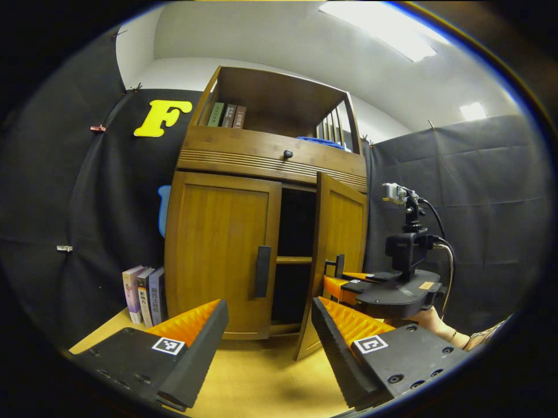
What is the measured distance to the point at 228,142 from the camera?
1.549 ft

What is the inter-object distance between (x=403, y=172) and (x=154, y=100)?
1758 millimetres

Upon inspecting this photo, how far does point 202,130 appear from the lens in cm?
45.7

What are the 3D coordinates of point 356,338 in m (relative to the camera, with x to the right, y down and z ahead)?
(0.045, 0.081, 0.073)

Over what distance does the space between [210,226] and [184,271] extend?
154mm

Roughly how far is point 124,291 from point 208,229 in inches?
30.45

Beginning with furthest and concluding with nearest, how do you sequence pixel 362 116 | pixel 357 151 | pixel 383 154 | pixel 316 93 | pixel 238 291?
pixel 362 116 > pixel 383 154 > pixel 316 93 > pixel 357 151 > pixel 238 291

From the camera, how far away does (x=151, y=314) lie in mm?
453

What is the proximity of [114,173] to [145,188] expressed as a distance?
0.709ft

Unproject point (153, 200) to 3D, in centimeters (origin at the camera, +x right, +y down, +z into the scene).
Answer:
(-60.6, -4.9, 75.7)

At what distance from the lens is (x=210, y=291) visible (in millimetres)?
419

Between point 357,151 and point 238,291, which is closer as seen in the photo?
point 238,291

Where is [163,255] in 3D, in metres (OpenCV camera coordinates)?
(-0.563, 0.257, 0.756)

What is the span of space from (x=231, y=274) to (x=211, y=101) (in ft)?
2.449

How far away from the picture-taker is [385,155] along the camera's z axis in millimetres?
1276

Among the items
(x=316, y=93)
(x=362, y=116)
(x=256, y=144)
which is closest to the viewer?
(x=256, y=144)

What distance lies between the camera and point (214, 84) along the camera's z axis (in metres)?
0.656

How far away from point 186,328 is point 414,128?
3306mm

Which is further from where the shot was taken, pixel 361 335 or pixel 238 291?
pixel 238 291

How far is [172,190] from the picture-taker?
40.7 centimetres

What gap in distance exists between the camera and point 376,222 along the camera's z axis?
126.6 centimetres

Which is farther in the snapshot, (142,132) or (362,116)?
(362,116)

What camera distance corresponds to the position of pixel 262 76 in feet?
2.026
